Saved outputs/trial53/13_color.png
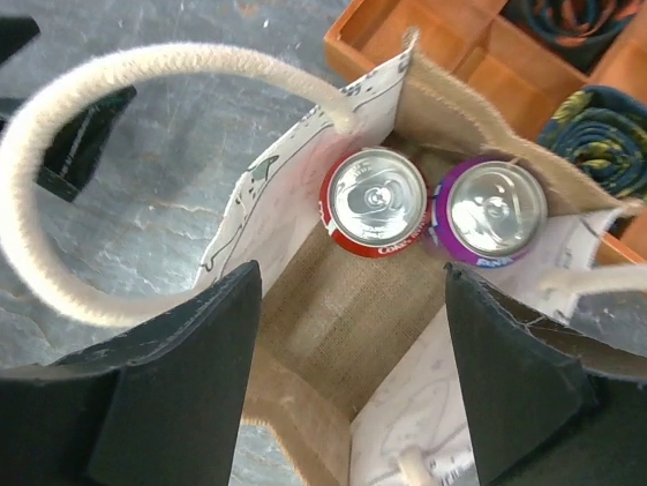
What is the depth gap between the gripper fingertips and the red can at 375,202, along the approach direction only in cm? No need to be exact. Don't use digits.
eight centimetres
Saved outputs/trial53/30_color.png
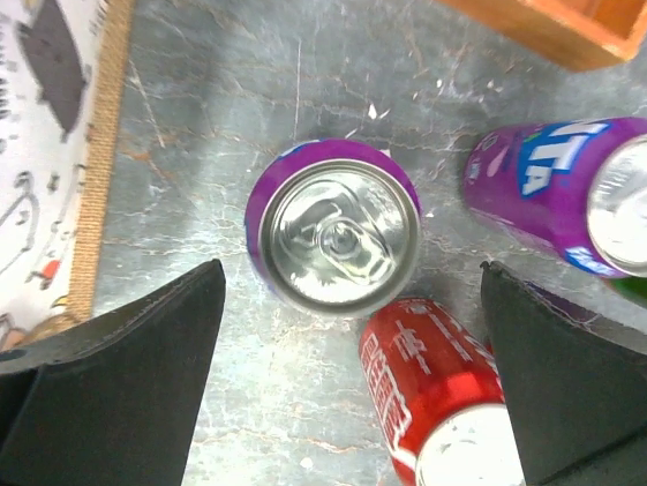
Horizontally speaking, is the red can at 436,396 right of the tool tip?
yes
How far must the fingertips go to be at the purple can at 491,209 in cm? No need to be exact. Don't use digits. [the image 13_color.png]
twelve centimetres
